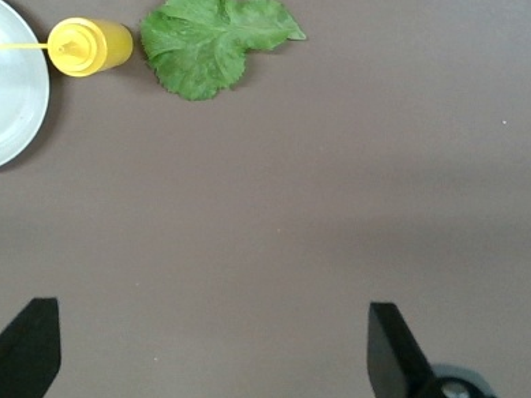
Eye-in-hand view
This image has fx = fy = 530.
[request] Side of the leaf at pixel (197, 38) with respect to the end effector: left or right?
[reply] Left!
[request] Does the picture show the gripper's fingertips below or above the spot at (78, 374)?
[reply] Above.
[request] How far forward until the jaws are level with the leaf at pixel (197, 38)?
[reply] 40.0 cm.
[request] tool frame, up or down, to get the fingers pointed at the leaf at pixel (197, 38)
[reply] Up.
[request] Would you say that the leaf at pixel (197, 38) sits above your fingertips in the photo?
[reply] Yes.
